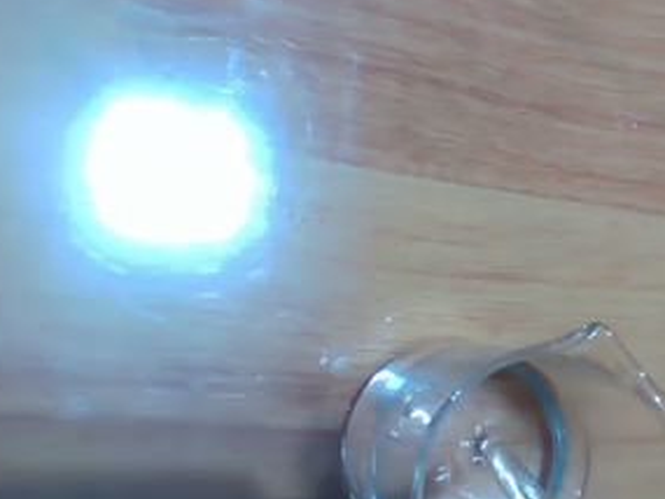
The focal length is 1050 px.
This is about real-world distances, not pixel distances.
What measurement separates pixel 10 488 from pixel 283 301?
114 millimetres

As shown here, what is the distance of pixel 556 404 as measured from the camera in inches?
14.74

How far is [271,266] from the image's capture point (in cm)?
38.9

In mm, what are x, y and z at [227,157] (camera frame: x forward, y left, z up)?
(388, 38, 33)

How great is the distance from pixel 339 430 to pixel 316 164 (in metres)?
0.099

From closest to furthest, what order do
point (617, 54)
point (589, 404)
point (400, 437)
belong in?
point (400, 437) < point (589, 404) < point (617, 54)

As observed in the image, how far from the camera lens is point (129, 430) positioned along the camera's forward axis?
0.376 m

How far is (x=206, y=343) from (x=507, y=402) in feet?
0.369

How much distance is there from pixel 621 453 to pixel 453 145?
13.2 cm

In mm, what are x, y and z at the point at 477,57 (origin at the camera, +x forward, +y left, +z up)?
(410, -56, 74)

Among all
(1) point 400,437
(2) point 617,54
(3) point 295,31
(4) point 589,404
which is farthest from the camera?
(2) point 617,54

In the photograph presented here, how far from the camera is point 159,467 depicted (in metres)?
0.377

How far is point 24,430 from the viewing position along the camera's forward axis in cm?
36.9

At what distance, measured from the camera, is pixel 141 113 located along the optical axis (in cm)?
38.3

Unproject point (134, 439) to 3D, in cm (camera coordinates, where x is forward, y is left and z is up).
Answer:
(37.6, 7.0, -6.8)

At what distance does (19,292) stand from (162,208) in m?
0.057

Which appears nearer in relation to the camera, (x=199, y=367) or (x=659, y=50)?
(x=199, y=367)

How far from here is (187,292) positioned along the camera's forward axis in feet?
1.256

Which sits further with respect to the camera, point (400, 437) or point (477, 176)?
point (477, 176)

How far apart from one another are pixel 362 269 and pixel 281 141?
2.21 inches

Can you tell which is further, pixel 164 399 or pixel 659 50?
pixel 659 50

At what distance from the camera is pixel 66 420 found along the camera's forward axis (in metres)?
0.372

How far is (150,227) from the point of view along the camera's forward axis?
0.382m
